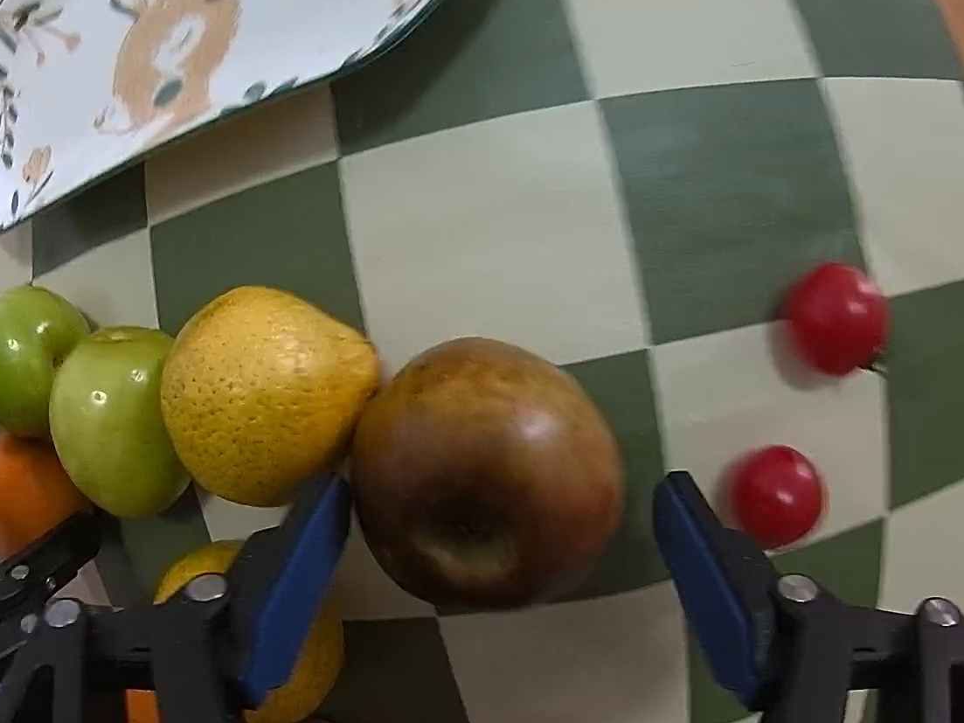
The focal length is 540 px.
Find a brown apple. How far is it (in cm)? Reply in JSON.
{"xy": [486, 464], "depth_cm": 10.1}
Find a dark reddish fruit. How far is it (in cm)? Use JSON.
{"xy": [835, 310], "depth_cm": 12.9}
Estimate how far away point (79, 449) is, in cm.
12.1
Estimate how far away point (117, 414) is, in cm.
12.4
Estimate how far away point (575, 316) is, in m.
0.156
